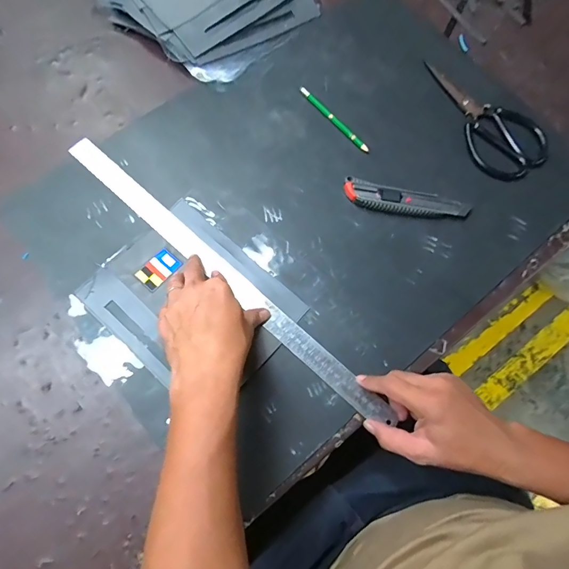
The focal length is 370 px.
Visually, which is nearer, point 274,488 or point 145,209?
point 274,488

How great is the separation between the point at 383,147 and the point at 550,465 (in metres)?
0.410

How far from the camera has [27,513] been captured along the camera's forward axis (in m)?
0.366

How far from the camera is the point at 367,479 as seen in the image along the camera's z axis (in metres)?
0.452

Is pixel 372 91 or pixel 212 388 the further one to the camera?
pixel 372 91

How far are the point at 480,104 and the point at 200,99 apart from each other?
0.406 meters

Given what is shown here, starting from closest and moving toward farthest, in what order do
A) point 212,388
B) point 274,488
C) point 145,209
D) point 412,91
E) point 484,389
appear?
point 212,388, point 274,488, point 145,209, point 412,91, point 484,389

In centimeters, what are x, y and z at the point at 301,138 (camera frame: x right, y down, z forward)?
(2.4, -20.7, 51.6)

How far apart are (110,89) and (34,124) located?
0.112 meters

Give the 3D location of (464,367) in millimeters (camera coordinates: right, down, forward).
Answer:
(602, 278, 1218)

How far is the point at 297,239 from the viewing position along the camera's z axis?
1.527 ft

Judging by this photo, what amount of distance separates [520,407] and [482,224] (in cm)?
97.9

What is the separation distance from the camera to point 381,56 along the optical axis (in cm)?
55.2

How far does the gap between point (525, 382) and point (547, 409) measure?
102 mm

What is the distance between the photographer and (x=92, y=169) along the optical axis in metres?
0.479

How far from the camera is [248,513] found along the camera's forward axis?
37.8cm

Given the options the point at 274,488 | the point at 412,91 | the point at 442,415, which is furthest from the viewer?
the point at 412,91

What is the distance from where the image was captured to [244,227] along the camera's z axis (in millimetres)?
467

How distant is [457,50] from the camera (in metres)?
0.576

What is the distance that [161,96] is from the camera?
0.521m

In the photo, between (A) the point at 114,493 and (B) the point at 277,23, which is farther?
(B) the point at 277,23

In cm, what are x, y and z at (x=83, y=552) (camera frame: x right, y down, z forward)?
(-19.8, 26.4, 36.0)

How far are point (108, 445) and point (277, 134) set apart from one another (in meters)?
0.441
